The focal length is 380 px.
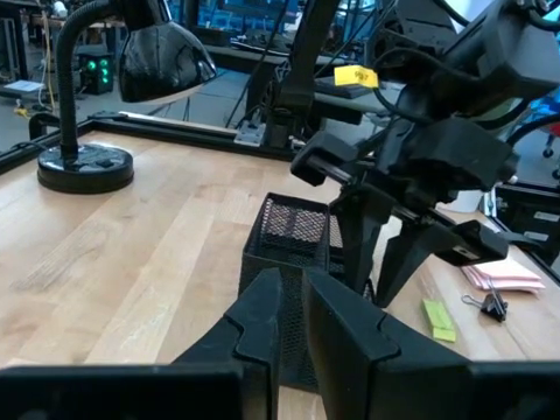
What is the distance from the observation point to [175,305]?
324 mm

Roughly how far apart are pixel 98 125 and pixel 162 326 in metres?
0.562

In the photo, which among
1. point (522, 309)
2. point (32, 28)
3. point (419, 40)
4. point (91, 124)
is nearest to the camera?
point (419, 40)

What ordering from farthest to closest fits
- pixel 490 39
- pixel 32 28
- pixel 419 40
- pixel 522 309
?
pixel 32 28, pixel 522 309, pixel 419 40, pixel 490 39

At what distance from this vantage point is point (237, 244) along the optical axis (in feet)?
1.423

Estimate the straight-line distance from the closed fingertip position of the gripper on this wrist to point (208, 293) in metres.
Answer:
0.253

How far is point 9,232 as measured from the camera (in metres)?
0.375

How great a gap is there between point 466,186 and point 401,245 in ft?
0.212

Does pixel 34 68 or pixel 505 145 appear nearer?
pixel 505 145

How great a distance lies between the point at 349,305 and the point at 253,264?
0.522ft

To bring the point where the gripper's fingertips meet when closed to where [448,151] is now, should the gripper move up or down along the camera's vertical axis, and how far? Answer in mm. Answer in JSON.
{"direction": "up", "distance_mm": 60}

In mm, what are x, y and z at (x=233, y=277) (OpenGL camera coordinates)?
(-47, -67, -377)

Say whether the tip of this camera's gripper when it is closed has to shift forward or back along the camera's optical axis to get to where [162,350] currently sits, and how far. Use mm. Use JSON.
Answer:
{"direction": "forward", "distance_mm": 167}

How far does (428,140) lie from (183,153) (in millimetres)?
497

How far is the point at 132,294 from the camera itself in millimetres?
326

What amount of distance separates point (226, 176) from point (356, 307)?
1.816 feet

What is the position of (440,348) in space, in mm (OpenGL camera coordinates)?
(27, -23, -65)

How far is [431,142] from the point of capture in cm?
27.8

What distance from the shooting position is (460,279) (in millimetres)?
447

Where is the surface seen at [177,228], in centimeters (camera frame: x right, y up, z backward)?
(-12.2, -2.2, -44.3)

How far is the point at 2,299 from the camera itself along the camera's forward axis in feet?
0.957

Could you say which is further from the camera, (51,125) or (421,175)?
(51,125)

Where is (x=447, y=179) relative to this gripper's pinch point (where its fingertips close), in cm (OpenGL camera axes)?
(12.3, 4.3, -18.2)

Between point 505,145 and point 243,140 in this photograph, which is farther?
point 243,140

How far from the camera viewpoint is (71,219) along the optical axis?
417 millimetres

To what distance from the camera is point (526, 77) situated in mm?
254

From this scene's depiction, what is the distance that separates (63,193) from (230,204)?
8.61 inches
